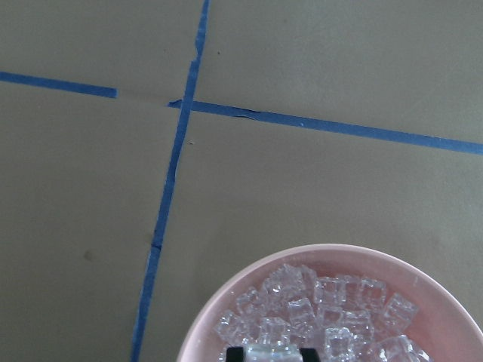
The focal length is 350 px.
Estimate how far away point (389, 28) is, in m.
0.347
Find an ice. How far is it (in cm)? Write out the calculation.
Location: (329, 289)
Endpoints: (314, 291), (344, 291)
Size in the image = 344 - 314 = 30 px
Real size ≈ 2.3 cm
Depth = focal length × real size / size in the image = 350 × 2.3 / 30 = 26.8 cm
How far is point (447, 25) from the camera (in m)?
0.344
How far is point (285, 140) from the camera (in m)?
0.335
